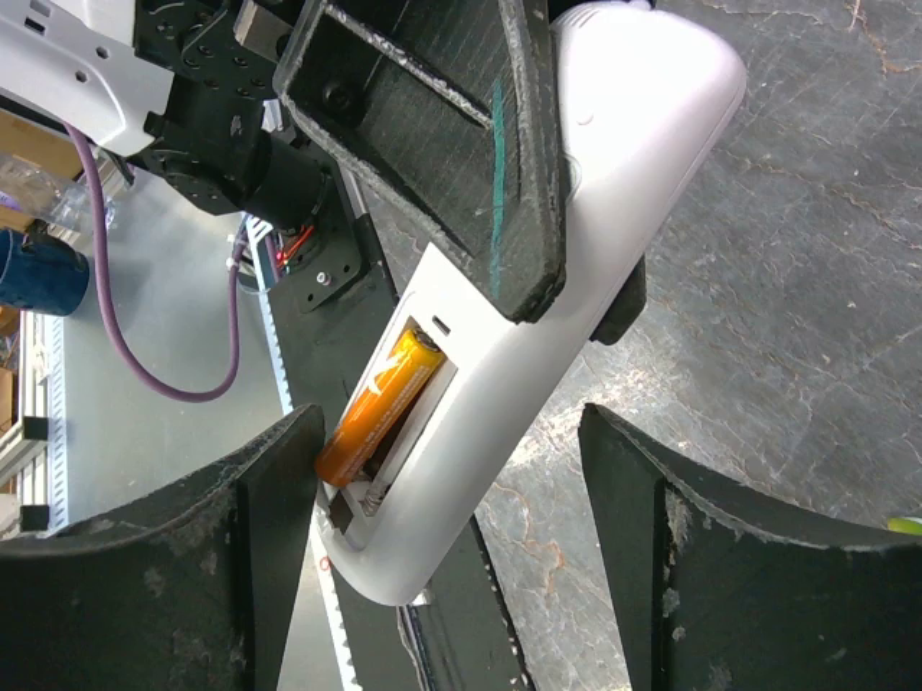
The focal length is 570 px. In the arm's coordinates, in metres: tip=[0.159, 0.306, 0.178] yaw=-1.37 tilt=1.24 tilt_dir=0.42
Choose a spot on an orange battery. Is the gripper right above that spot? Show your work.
Orange battery: pixel (405, 373)
Where the gripper would land: (449, 415)
Gap right in the picture ≈ 0.006 m (measured in the arm's xy plane; from this camera angle, the point appears left of the landing spot)
Gap up in the picture ≈ 0.005 m
Picture right, in the arm's axes = (cos(yaw), sin(yaw)) = (cos(-1.37), sin(-1.37)) = (0.199, -0.980)
Picture up, in the arm's axes = (-sin(yaw), cos(yaw)) = (0.980, 0.199)
Move = gap right * picture right + gap up * picture up = 0.006 * (0.199, -0.980) + 0.005 * (0.980, 0.199) = (0.006, -0.005) m
Target = tip + move = (0.159, 0.306) + (0.006, -0.005) = (0.165, 0.301) m
Length of the move = sqrt(0.006^2 + (-0.005)^2) = 0.008 m
Lined up (within 0.02 m)? 0.008 < 0.02, so yes
